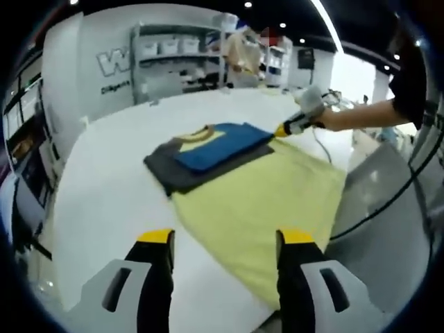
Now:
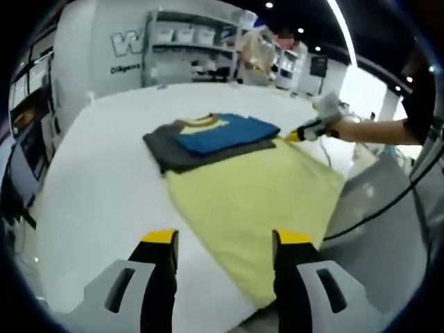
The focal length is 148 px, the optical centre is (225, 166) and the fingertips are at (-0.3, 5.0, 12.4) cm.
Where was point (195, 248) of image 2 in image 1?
[208, 262]
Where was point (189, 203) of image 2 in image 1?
[197, 222]
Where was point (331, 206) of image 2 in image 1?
[335, 204]
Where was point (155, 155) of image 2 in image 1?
[158, 178]
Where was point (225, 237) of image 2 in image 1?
[234, 249]
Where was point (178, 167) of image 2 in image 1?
[183, 187]
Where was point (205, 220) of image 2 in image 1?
[214, 236]
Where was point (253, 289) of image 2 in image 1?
[264, 293]
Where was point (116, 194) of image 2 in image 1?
[127, 222]
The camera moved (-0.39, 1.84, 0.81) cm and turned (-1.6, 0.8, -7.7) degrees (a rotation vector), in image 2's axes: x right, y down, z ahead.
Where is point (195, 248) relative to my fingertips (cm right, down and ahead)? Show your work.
Match in image 1: (208, 262)
Lens distortion: too large to triangulate
Depth ≈ 15.7 cm
Right of the camera ≈ -3.5 cm
Down from the camera ≈ 9.8 cm
From the fingertips = (right, down, depth) - fingertips = (-3.5, 9.8, 15.7) - (-0.3, 5.0, 12.4) = (-3.2, 4.8, 3.3) cm
Would the fingertips close on that exact spot? no
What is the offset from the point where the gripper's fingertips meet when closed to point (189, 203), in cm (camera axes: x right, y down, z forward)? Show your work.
Match in image 1: (197, 222)
Lens distortion: too large to triangulate
Depth ≈ 20.3 cm
Right of the camera ≈ -5.2 cm
Down from the camera ≈ 5.3 cm
From the fingertips = (right, down, depth) - fingertips = (-5.2, 5.3, 20.3) - (-0.3, 5.0, 12.4) = (-4.9, 0.3, 7.9) cm
Would the fingertips close on that exact spot? no
